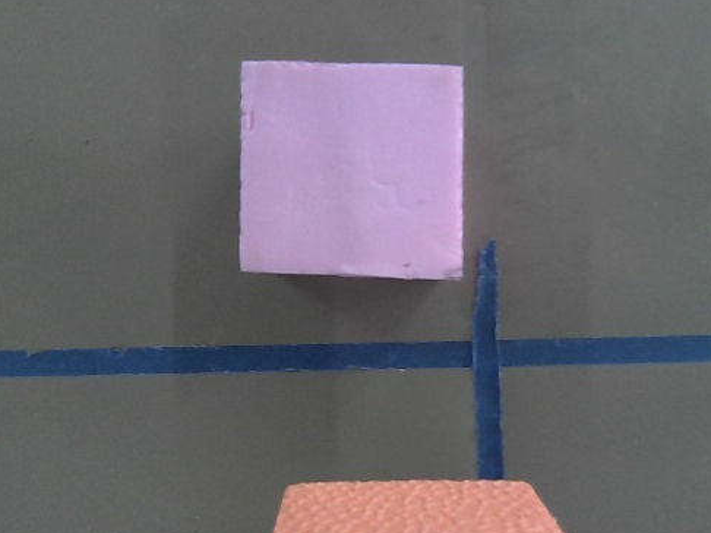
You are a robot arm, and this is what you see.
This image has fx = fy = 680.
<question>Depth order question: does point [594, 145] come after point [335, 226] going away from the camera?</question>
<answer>yes</answer>
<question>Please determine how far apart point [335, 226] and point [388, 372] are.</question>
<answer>roughly 7.9 centimetres</answer>
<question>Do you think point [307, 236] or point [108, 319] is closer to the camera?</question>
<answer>point [307, 236]</answer>
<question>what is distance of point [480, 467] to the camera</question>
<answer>roughly 25.0 centimetres</answer>
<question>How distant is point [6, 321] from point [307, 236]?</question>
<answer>roughly 13.6 centimetres</answer>
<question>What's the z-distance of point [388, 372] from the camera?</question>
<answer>roughly 25.1 centimetres</answer>
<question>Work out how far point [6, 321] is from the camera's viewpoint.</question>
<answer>roughly 25.5 centimetres</answer>
